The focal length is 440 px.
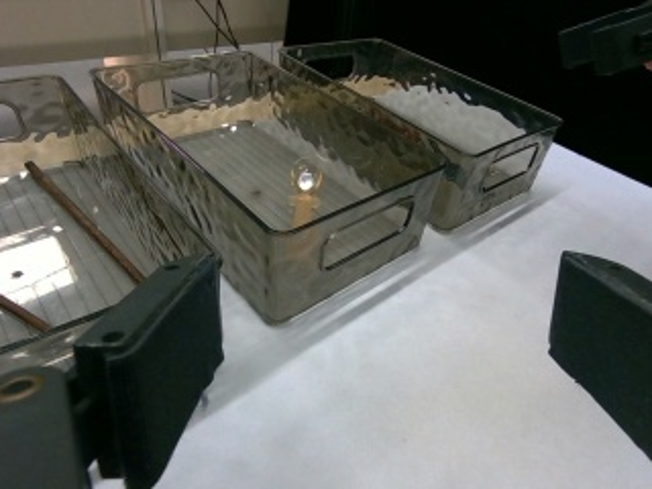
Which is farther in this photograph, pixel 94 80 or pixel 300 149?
pixel 300 149

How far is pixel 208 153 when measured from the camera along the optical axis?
0.433 metres

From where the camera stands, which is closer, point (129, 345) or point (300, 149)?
point (129, 345)

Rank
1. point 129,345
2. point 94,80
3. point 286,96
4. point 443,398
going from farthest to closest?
point 286,96 > point 94,80 > point 443,398 > point 129,345

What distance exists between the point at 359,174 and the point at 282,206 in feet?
0.244

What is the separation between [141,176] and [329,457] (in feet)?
0.610

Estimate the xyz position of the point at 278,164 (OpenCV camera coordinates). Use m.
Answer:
(-0.046, -0.078, 0.430)

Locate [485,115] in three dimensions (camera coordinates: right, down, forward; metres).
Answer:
(0.172, -0.139, 0.464)

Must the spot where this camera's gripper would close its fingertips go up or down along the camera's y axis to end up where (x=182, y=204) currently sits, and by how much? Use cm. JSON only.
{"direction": "up", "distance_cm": 3.5}

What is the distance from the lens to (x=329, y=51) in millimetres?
507

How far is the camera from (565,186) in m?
0.464

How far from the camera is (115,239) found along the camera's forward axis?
0.322 metres

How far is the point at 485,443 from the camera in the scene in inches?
9.15

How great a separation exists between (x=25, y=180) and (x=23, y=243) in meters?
0.084

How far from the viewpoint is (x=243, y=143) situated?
45.3 cm

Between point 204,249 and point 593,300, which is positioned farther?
point 204,249

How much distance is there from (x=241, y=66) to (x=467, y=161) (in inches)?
10.00

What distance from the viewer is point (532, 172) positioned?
419mm

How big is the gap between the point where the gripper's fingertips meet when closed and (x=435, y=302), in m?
0.209

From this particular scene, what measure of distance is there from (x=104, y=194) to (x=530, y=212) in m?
0.376

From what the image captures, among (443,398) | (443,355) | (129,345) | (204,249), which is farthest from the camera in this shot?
(443,355)

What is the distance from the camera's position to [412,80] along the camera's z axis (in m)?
0.525

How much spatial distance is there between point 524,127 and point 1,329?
0.453 metres

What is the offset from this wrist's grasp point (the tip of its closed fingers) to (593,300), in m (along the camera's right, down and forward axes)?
(0.037, 0.004, -0.028)

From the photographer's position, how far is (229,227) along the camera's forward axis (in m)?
0.269

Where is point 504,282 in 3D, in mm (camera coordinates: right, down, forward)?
(138, 29, 335)

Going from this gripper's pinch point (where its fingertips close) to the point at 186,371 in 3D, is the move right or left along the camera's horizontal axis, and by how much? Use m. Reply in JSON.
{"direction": "left", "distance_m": 0.041}
